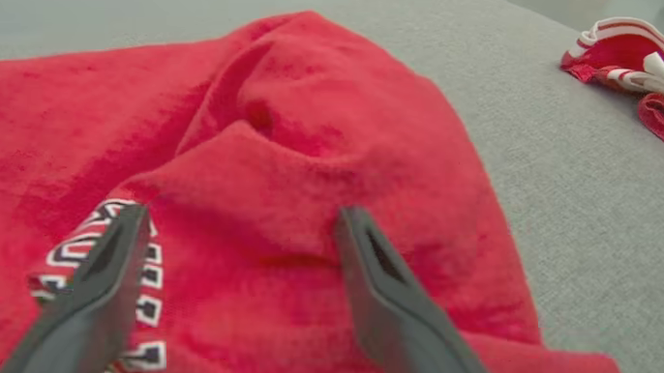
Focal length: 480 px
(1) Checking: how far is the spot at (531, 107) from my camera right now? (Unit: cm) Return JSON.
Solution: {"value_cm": 35.6}
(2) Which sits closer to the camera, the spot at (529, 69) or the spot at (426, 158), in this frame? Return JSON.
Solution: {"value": "spot at (426, 158)"}
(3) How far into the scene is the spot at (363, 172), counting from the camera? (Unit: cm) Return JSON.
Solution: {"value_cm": 11.3}
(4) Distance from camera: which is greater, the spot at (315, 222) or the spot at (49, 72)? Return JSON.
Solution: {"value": "spot at (49, 72)"}
